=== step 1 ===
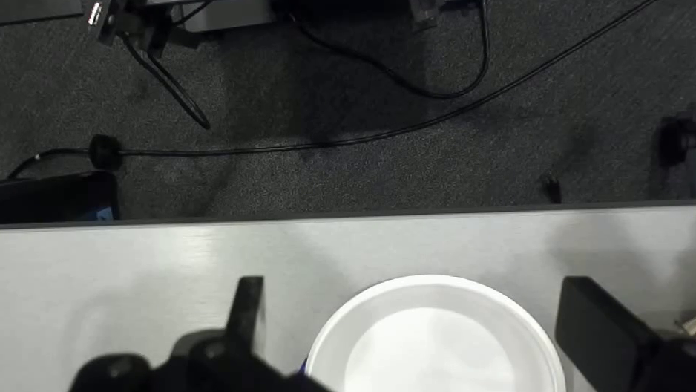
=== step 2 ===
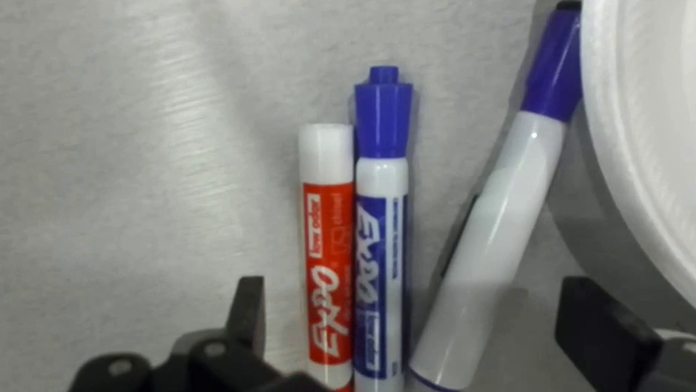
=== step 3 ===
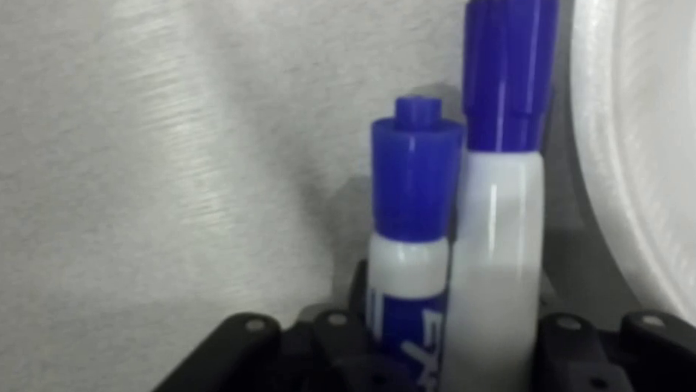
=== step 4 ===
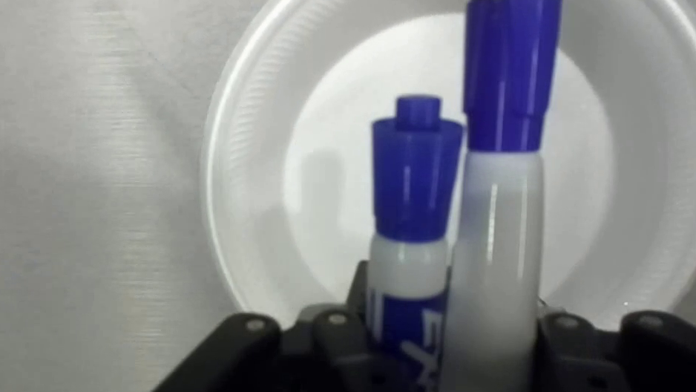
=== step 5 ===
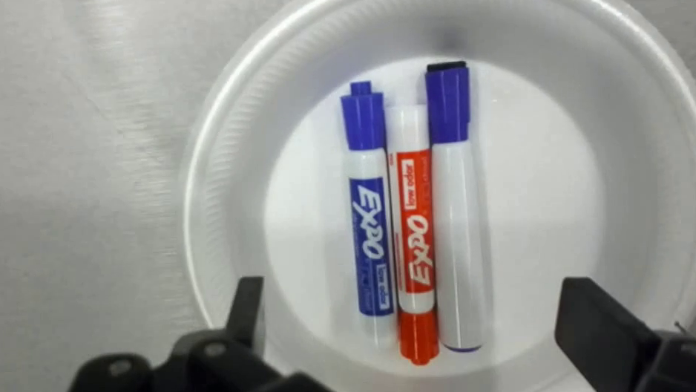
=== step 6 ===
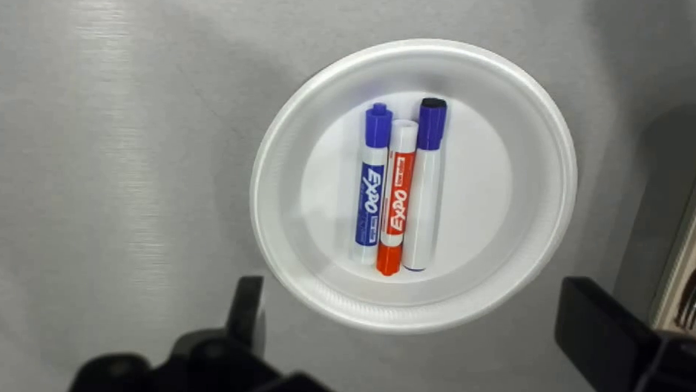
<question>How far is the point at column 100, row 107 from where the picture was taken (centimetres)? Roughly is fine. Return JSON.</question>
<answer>{"estimate_cm": 37}</answer>
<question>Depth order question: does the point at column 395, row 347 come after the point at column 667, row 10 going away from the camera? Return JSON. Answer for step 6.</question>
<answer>{"estimate": true}</answer>
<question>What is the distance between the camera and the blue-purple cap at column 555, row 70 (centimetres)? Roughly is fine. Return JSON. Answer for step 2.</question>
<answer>{"estimate_cm": 17}</answer>
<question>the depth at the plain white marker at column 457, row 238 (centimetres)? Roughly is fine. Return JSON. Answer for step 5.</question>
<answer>{"estimate_cm": 25}</answer>
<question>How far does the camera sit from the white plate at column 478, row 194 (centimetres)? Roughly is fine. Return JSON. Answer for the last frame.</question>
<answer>{"estimate_cm": 41}</answer>
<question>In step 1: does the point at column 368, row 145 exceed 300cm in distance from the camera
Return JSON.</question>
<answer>{"estimate": false}</answer>
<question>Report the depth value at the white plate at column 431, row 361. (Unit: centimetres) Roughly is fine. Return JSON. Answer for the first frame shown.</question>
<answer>{"estimate_cm": 50}</answer>
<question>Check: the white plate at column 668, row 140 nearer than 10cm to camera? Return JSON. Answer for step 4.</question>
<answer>{"estimate": false}</answer>
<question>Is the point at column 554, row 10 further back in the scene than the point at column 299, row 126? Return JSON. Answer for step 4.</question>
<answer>{"estimate": false}</answer>
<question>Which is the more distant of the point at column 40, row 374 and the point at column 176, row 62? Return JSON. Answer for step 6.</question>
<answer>{"estimate": "point at column 40, row 374"}</answer>
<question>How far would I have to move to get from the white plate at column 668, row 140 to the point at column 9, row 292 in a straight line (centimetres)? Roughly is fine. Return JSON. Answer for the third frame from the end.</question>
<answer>{"estimate_cm": 33}</answer>
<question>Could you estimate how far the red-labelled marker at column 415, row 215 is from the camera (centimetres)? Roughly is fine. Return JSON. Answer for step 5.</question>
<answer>{"estimate_cm": 24}</answer>
